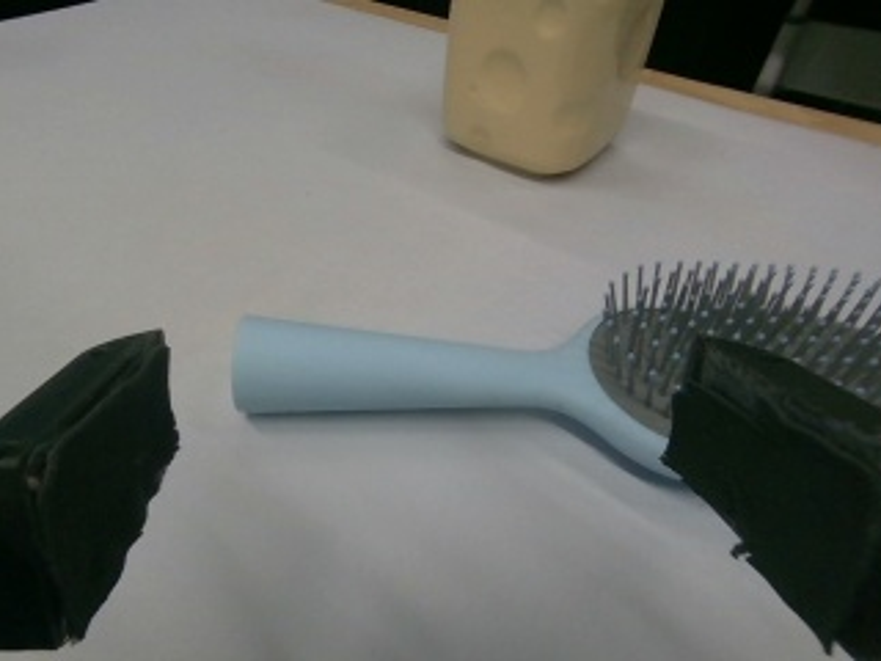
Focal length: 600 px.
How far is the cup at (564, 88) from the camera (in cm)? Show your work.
Real span: about 9.5 cm
Edges: (444, 88), (634, 88)
Span in the image = 634 - 444 = 190 px
Distance = focal length * real span / span in the image = 600 * 9.5 / 190 = 30.0 cm
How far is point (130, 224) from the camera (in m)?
0.28
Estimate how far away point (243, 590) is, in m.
0.15
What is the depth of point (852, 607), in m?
0.06
